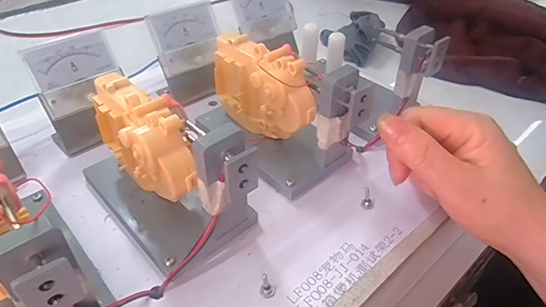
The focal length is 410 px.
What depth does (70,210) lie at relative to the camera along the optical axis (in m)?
0.282

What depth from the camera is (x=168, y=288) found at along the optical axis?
23.9 cm

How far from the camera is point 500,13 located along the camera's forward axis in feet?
1.909

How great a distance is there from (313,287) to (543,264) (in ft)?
0.463

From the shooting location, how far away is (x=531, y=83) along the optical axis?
0.520 metres

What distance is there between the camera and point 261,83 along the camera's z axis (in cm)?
28.5

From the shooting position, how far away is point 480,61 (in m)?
0.555

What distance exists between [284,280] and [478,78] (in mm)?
443

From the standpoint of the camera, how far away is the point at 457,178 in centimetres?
23.8

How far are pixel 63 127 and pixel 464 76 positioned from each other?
1.618 feet

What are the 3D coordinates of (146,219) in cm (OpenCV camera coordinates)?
(-8.3, 4.4, 26.9)

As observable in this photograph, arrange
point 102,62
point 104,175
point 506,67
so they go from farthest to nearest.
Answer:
point 506,67 > point 102,62 > point 104,175

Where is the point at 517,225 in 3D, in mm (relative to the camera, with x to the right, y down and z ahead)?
(143, 43, 239)

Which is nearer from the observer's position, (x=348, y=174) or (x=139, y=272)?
(x=139, y=272)

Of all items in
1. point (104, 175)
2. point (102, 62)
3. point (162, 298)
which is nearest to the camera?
point (162, 298)

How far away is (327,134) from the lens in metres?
0.286

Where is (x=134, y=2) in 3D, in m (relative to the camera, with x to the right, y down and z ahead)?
(-0.266, -0.290, 0.785)

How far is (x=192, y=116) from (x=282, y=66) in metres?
0.138

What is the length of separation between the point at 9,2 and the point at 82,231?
68.9 cm

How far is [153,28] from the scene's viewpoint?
0.354m

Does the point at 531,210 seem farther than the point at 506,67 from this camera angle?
No

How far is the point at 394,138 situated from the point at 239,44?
13.7cm

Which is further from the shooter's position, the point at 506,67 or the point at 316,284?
the point at 506,67
